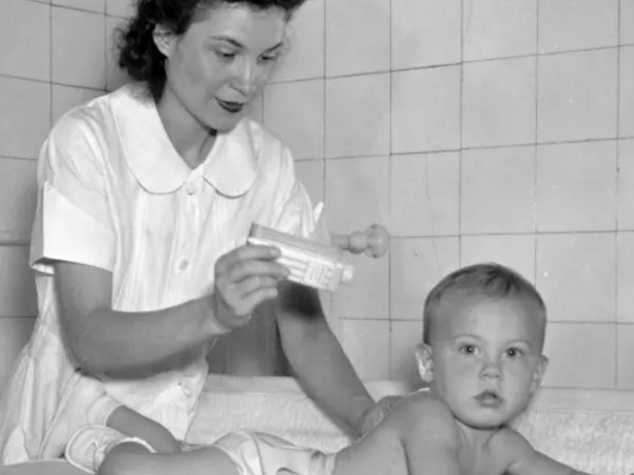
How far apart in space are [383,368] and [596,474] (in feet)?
2.95

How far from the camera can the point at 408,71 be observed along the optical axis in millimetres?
2825

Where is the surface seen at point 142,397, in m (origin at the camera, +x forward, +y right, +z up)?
(2.03, -0.28, -0.26)

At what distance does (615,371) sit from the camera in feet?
8.36

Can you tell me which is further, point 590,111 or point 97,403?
point 590,111

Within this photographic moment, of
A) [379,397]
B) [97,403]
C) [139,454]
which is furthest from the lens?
[379,397]

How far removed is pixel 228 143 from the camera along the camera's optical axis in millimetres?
2097

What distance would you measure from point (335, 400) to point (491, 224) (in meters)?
0.78

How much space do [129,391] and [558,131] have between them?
1.11 meters

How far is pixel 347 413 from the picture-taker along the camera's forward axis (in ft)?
6.65

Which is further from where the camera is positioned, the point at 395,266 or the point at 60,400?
the point at 395,266

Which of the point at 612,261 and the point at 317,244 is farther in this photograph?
the point at 612,261

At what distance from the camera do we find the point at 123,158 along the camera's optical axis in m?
1.99

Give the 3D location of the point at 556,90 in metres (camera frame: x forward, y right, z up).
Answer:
(2.62, 0.49, 0.30)

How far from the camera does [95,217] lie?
1870mm

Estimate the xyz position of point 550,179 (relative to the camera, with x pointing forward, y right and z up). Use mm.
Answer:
(2628, 483, 120)

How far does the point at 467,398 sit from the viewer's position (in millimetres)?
1646

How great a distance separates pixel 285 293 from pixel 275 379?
0.99 ft

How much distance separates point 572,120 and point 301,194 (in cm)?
71

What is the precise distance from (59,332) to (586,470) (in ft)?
2.82

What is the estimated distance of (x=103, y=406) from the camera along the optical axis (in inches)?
74.7

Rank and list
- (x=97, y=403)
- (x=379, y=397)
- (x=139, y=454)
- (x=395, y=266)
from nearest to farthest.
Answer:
1. (x=139, y=454)
2. (x=97, y=403)
3. (x=379, y=397)
4. (x=395, y=266)

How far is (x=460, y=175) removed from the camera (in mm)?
2741
